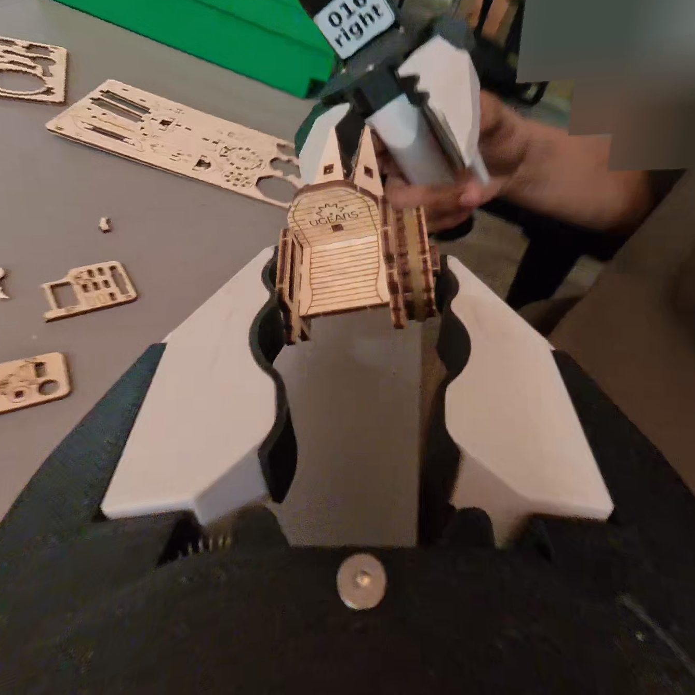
the depth at the wooden model at (345,272)? Use mm. Roughly is fine. Leave out the unit.
Answer: 116
Is the spot at pixel (77,236) nearer the camera than the spot at pixel (188,42), or is it the reverse?
Answer: spot at pixel (77,236)
Depth to the spot at pixel (398,396), please. Use mm. Roughly is fine. Leave out the unit.
Answer: 230
What's the difference between how far the spot at pixel (186,208) is and how far the spot at pixel (631,392) is from the camera? Use mm. Roughly is fine. Leave out the unit.
Answer: 71
The spot at pixel (355,188) closer than 46 mm to the lens? (yes/no)
Answer: No
How far does the camera sit from the spot at pixel (425,392)? Use mm. Roughly is fine. Leave out the unit.
Answer: 245
